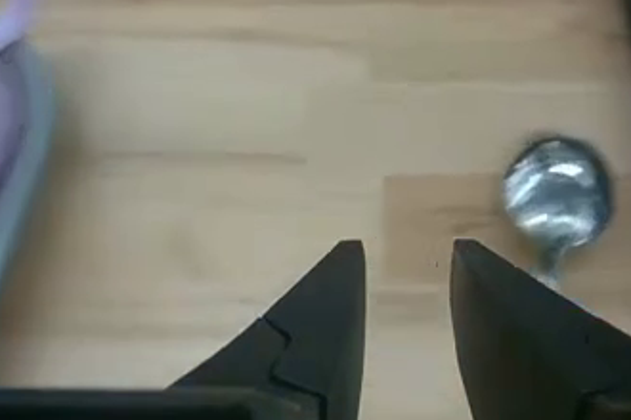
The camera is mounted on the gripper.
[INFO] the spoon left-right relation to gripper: right
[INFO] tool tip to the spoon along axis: 11.1 centimeters
